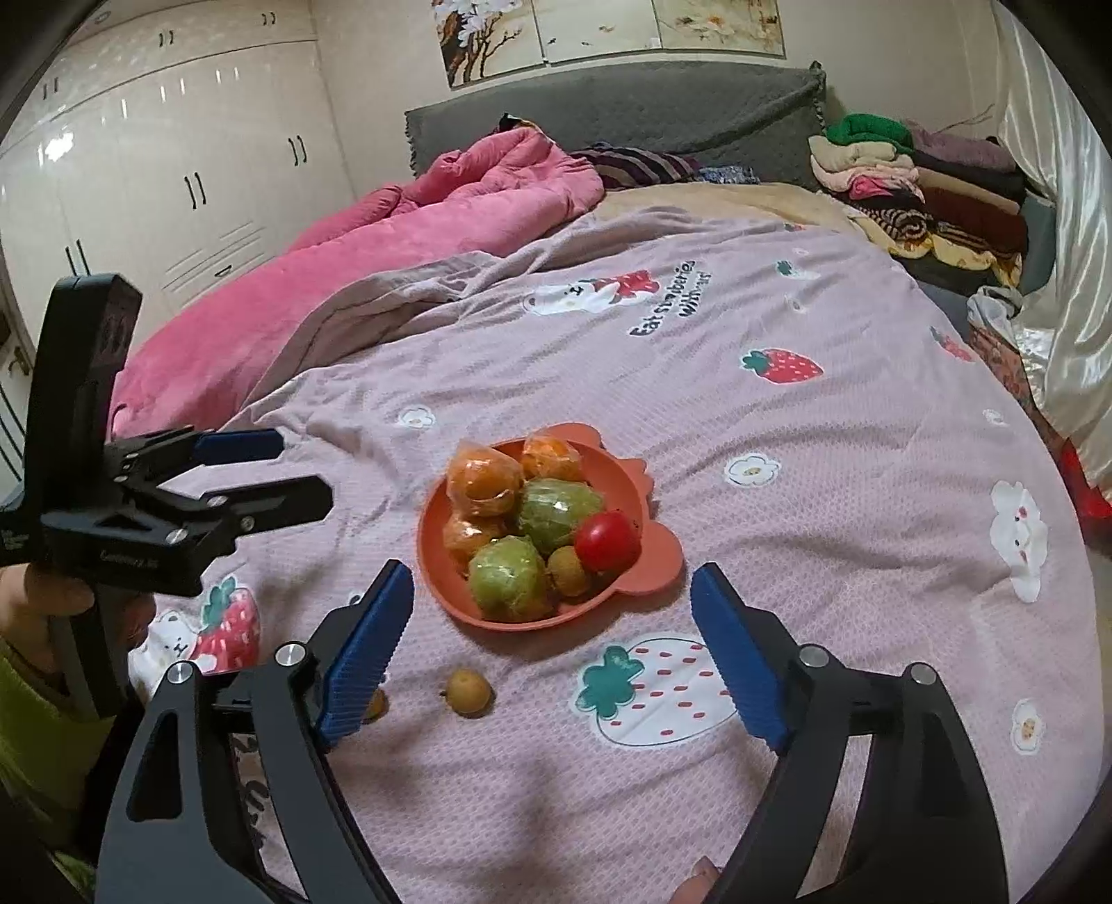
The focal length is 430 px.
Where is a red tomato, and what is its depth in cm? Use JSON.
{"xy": [608, 544], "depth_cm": 19.9}
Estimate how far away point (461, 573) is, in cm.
24.3
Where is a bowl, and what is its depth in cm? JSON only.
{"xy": [623, 481], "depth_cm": 25.5}
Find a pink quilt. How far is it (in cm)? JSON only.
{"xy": [495, 196], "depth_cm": 75.3}
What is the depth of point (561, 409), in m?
0.335
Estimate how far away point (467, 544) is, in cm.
22.9
